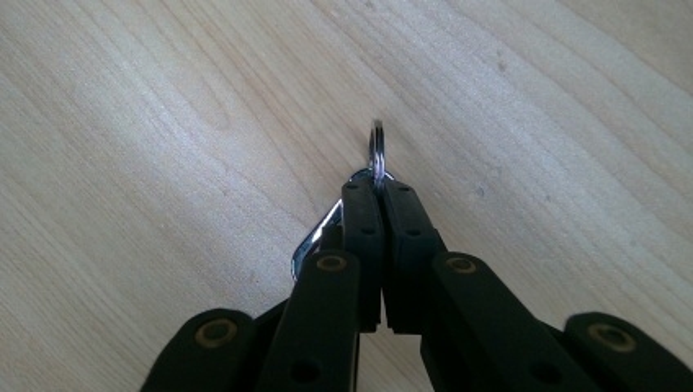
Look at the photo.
The nearer to the camera, of the spot at pixel (x=433, y=258) and the spot at pixel (x=561, y=281), is the spot at pixel (x=433, y=258).
The estimated depth of the spot at pixel (x=98, y=164) from the camera is 12 centimetres.
From the viewpoint of this photo, the spot at pixel (x=219, y=293) is 12 centimetres away.
Of the spot at pixel (x=411, y=247) and the spot at pixel (x=123, y=44), the one with the larger depth is the spot at pixel (x=123, y=44).
Looking through the camera, the spot at pixel (x=371, y=203) is about 9 centimetres away.
